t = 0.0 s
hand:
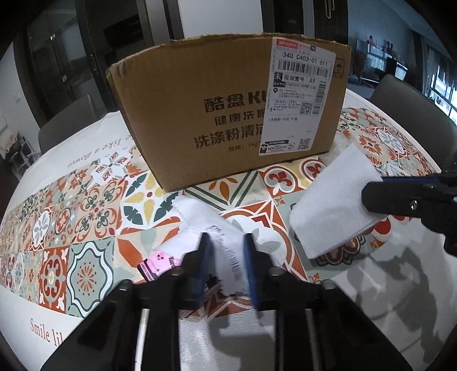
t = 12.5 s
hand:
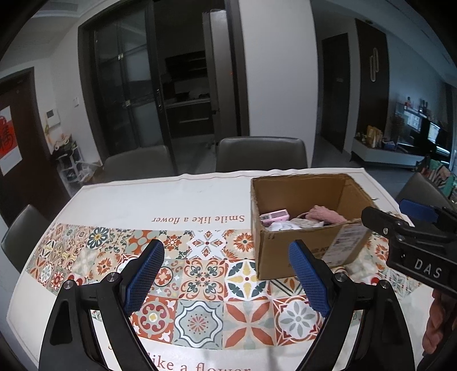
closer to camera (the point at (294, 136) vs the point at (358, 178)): The point at (358, 178).
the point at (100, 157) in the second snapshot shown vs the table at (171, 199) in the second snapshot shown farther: The point at (100, 157) in the second snapshot shown.
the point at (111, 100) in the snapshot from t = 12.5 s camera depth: 50.4 in.
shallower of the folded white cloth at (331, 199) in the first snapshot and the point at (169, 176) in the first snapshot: The folded white cloth at (331, 199) in the first snapshot.
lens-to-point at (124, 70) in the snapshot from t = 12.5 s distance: 43.8 in.
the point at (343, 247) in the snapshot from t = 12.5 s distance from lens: 10.2 in.
